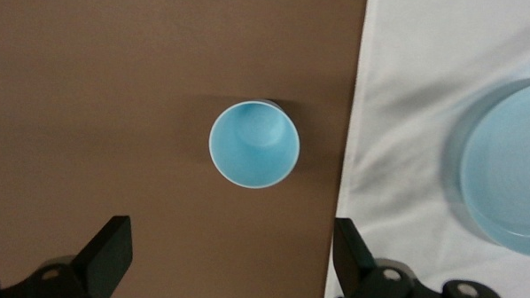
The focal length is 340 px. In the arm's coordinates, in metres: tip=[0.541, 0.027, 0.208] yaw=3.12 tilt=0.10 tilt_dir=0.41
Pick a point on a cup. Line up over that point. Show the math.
Cup: at (253, 137)
Spot straight below the gripper: (262, 139)
Offset right in the picture ≈ -0.009 m
Offset up in the picture ≈ 0.003 m
Picture right, in the arm's axes = (cos(yaw), sin(yaw)) = (cos(3.12), sin(3.12)) = (-1.000, 0.022)
Picture up, in the arm's axes = (-sin(yaw), cos(yaw)) = (-0.022, -1.000)
Move = offset right × picture right + offset up × picture up = -0.009 × (-1.000, 0.022) + 0.003 × (-0.022, -1.000) = (0.009, -0.003) m
New position = tip + move = (0.541, 0.027) + (0.009, -0.003) = (0.550, 0.024) m
Distance to move = √(0.009² + (-0.003)²) = 0.009 m
Lined up before moving (within 0.02 m)? 0.009 < 0.02, so yes
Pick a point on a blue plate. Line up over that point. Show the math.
Blue plate: at (497, 159)
Spot straight below the gripper: (262, 139)
Offset right in the picture ≈ 0.244 m
Offset up in the picture ≈ -0.022 m
Picture right, in the arm's axes = (cos(yaw), sin(yaw)) = (cos(3.12), sin(3.12)) = (-1.000, 0.022)
Picture up, in the arm's axes = (-sin(yaw), cos(yaw)) = (-0.022, -1.000)
Move = offset right × picture right + offset up × picture up = 0.244 × (-1.000, 0.022) + (-0.022) × (-0.022, -1.000) = (-0.244, 0.027) m
New position = tip + move = (0.541, 0.027) + (-0.244, 0.027) = (0.297, 0.054) m
Distance to move = √((-0.244)² + 0.027²) = 0.245 m
Lined up before moving (within 0.02 m)? 0.245 ≥ 0.02, so no
